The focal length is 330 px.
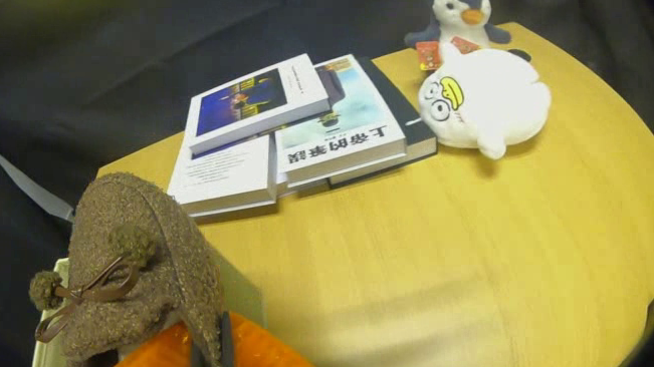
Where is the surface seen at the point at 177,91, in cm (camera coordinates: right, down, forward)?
(-33.3, -25.1, 68.0)

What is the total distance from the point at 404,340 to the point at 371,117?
1.030 feet

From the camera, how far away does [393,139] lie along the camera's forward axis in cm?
40.4

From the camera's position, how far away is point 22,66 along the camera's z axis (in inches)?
18.65

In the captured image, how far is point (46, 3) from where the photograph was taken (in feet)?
1.31

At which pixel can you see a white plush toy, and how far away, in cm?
[485,101], 38.0 cm

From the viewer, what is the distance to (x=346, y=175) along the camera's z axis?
1.478 ft

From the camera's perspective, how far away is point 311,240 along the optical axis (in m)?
0.42

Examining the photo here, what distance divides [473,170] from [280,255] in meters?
0.29

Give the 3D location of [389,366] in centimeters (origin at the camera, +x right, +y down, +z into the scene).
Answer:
(8.4, 21.2, 29.4)

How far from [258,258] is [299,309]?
0.10 m

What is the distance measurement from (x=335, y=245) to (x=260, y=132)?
21.5cm

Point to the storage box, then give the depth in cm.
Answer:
(47,362), 18.4 cm

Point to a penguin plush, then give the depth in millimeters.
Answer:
(457, 12), 395 millimeters

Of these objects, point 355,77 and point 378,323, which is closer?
point 378,323

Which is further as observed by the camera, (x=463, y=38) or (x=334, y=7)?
(x=334, y=7)

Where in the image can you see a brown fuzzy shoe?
[134, 267]

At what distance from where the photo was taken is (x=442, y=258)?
0.36 metres

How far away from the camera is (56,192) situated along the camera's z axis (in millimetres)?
793

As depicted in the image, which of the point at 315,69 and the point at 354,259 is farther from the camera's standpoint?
the point at 315,69

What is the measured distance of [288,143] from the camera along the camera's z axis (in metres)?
0.45
